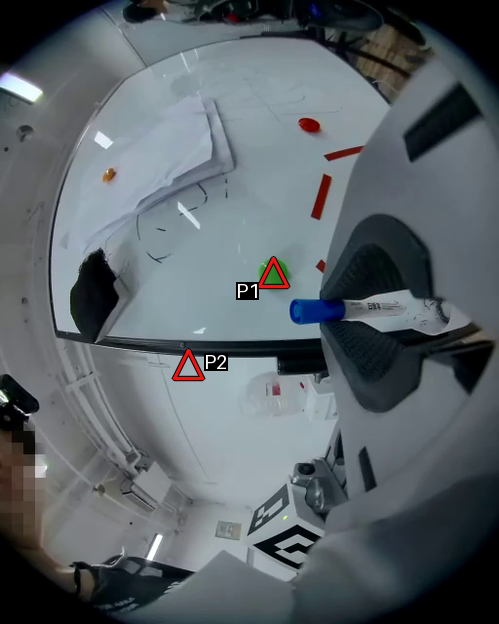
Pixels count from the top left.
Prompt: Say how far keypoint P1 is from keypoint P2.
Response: 1321 mm.

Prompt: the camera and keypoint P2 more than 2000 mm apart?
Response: No.

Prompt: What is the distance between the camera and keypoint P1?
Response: 139 mm.

